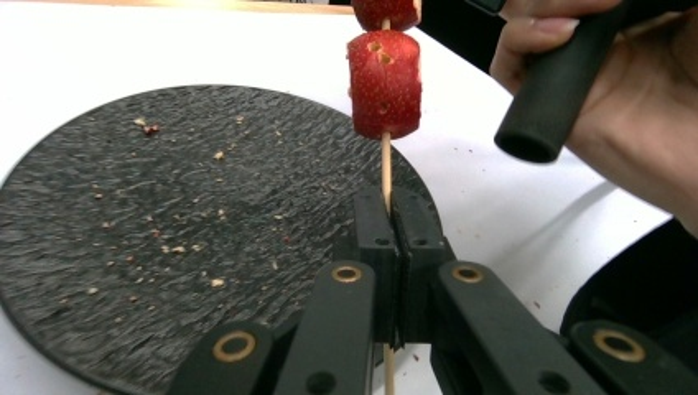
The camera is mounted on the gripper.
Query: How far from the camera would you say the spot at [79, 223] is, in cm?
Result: 15.4
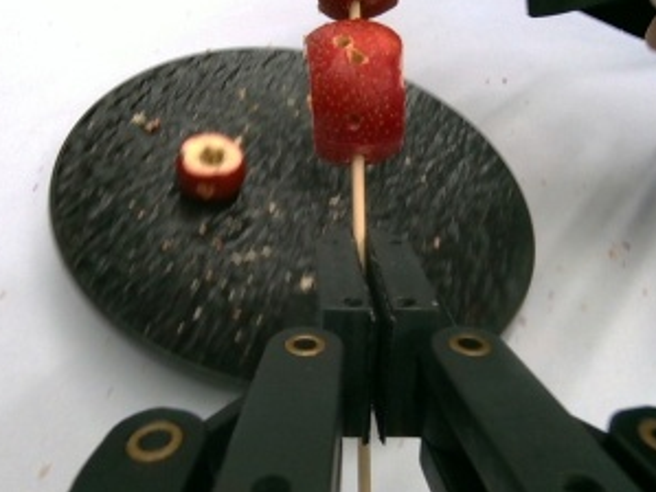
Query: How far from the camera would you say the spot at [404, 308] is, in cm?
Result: 7.0
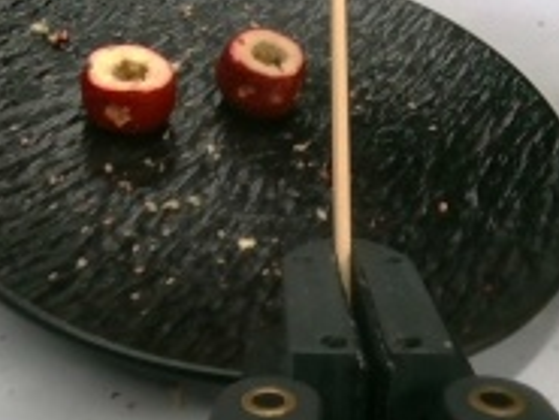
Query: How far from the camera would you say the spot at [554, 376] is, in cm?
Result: 17.7
